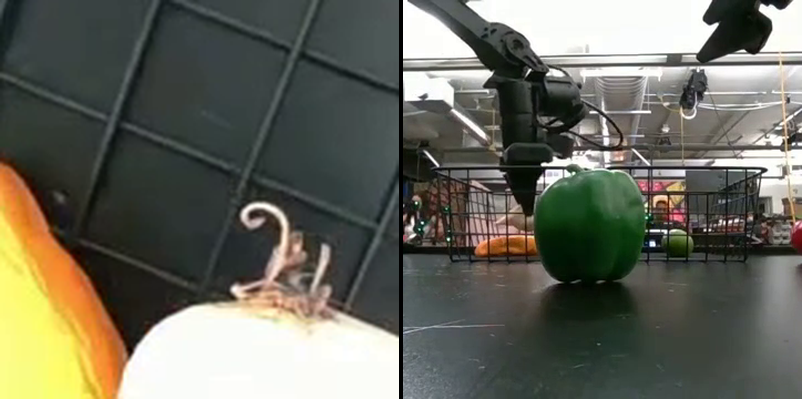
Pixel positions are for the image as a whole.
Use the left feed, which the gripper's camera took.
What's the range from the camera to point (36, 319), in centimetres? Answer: 14.6 centimetres
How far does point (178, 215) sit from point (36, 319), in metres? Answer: 0.043 metres
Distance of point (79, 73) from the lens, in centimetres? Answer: 17.8 centimetres
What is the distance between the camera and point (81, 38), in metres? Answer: 0.177 metres
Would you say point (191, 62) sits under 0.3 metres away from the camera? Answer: Yes
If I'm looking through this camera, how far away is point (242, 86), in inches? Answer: 6.9 inches
